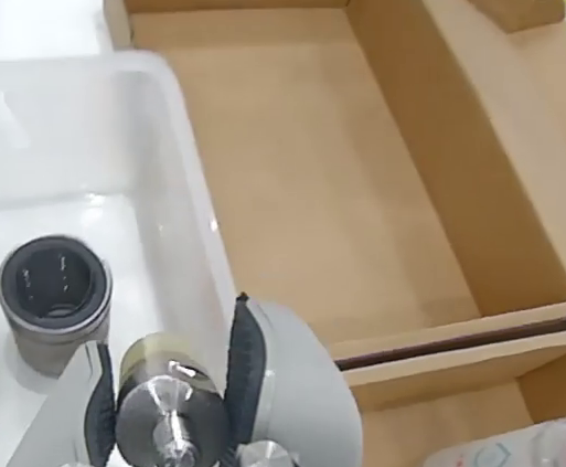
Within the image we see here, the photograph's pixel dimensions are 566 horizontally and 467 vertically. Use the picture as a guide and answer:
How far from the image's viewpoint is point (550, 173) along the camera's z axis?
0.390m

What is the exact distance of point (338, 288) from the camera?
1.155 feet

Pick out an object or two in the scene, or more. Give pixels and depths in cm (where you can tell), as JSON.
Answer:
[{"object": "dark ringed sleeve", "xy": [51, 298], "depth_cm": 25.1}, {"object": "stub", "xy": [164, 435]}]

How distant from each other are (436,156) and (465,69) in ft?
0.188

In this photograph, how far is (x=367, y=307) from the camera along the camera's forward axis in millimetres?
352

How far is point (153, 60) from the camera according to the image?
0.274m

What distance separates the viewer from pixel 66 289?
0.822 feet

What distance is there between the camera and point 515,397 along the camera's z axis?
351mm

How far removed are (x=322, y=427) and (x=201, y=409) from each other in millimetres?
26

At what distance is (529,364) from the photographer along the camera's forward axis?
320 millimetres

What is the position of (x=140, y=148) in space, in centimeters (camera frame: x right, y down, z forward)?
(-8.4, -4.9, 31.1)

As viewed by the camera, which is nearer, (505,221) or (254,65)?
(505,221)

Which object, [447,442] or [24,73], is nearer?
[24,73]

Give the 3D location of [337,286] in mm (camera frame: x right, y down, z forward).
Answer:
(32, 35, 353)

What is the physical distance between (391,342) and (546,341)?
8.9 cm

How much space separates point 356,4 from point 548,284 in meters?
0.284

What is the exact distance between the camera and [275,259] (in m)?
0.349

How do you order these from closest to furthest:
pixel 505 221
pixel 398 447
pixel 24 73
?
1. pixel 24 73
2. pixel 398 447
3. pixel 505 221
